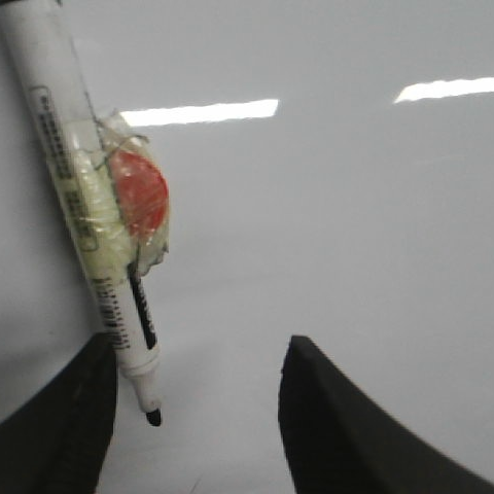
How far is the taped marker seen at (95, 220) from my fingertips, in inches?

2.0 inches

